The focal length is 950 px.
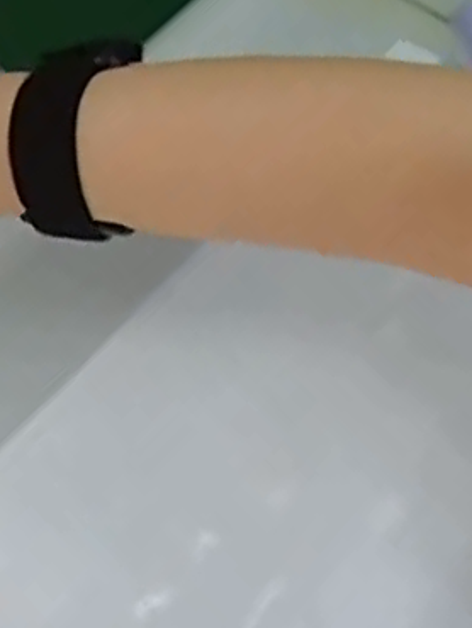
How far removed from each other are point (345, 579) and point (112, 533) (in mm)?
85

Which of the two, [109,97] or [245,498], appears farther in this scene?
[245,498]

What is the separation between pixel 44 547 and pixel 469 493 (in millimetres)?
154

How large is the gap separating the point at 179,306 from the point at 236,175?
94 millimetres

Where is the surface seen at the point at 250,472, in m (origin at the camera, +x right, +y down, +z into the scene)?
(0.006, 0.058, 0.375)

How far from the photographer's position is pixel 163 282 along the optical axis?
39.2 cm

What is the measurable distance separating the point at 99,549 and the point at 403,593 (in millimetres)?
109

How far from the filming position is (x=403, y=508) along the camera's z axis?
370mm

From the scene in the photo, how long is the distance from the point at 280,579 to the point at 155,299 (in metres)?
0.115

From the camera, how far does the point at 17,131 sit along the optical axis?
11.79 inches

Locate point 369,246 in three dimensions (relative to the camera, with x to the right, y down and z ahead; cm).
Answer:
(4.3, -2.1, 30.3)

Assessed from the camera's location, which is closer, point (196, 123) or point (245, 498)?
point (196, 123)

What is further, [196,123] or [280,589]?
[280,589]

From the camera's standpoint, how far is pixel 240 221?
31.5 centimetres

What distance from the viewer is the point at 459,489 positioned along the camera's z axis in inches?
14.46

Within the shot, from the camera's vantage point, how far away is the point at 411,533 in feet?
1.200

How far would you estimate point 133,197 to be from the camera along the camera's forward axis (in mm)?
321

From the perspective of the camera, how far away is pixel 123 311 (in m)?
0.393

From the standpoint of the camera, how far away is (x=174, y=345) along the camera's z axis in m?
0.386

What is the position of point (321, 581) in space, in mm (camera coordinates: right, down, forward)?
(32, 95, 361)

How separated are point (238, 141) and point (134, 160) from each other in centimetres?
3.7
